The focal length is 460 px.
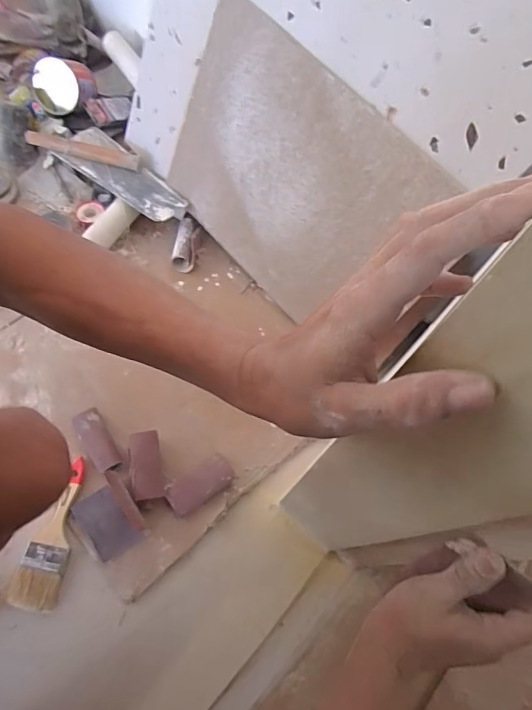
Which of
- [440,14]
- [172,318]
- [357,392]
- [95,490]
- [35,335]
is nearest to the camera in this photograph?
[357,392]

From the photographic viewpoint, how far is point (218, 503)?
27.10 inches

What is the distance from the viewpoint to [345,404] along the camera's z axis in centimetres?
20.5

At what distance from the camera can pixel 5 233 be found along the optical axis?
0.917 ft

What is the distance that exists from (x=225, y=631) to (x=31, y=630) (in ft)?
0.859

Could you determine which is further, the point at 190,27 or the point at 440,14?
the point at 190,27

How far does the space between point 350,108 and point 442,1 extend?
0.142 m

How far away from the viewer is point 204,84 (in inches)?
28.60

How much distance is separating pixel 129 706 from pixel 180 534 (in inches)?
8.65

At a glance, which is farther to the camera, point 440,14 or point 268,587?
point 268,587

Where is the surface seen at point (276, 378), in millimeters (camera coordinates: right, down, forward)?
(5, 12, 233)

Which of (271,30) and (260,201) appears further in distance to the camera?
(260,201)

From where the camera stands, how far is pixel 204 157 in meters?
0.789

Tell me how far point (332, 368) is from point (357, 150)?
503 millimetres

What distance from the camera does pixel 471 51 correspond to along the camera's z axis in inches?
19.79

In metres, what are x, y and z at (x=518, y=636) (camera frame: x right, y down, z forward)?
(0.170, 0.189, 0.309)

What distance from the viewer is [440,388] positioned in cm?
19.1

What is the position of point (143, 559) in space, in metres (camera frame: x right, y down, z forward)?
(-0.176, 0.295, 0.663)

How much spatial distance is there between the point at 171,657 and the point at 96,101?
1014mm

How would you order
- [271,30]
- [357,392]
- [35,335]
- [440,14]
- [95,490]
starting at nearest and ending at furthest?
[357,392]
[440,14]
[271,30]
[95,490]
[35,335]

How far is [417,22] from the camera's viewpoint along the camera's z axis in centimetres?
51.9

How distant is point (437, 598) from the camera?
0.329m

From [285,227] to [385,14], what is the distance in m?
0.304
